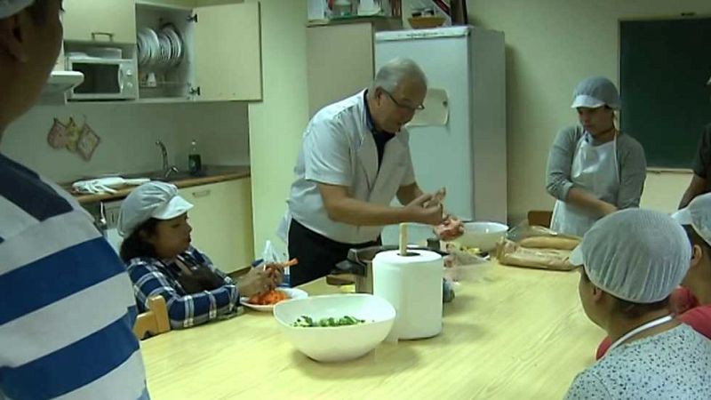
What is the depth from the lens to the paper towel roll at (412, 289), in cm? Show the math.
Edge pixels: (408, 250), (407, 340)
True span across the view ≈ 23.1 cm
Apparent span = √((408 - 407)² + (340 - 250)²) = 90 px
Focal length ≈ 770 px
Depth = focal length · true span / apparent span = 770 · 23.1 / 90 = 197.6 cm
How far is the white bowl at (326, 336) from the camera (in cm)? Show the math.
Edge pixels: (275, 320), (395, 310)
True span across the view ≈ 28.6 cm
Apparent span = √((395 - 275)² + (320 - 310)²) = 120 px
Depth = focal length · true span / apparent span = 770 · 28.6 / 120 = 183.5 cm
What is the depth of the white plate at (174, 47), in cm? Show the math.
Edge pixels: (168, 24), (177, 64)
True span across the view ≈ 30.0 cm
Apparent span = √((177 - 168)² + (64 - 24)²) = 41 px
Depth = focal length · true span / apparent span = 770 · 30.0 / 41 = 563.4 cm
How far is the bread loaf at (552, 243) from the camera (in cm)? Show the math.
Edge pixels: (520, 240), (578, 244)
True span across the view ≈ 22.1 cm
Apparent span = √((578 - 520)² + (244 - 240)²) = 58 px
Depth = focal length · true span / apparent span = 770 · 22.1 / 58 = 293.4 cm
